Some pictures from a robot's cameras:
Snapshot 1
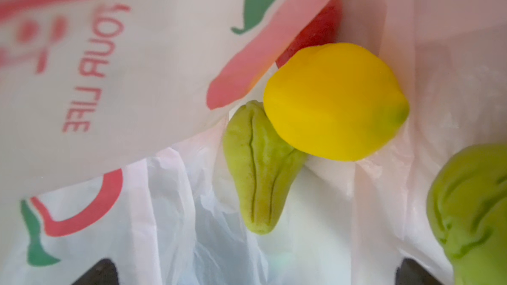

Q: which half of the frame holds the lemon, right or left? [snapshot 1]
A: Right.
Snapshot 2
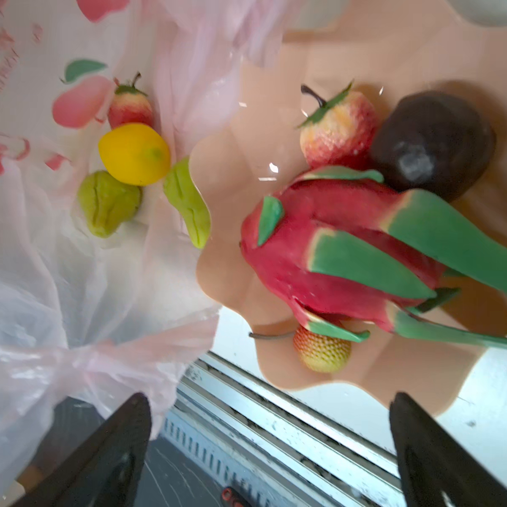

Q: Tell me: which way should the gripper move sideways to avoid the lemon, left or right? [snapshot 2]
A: Right.
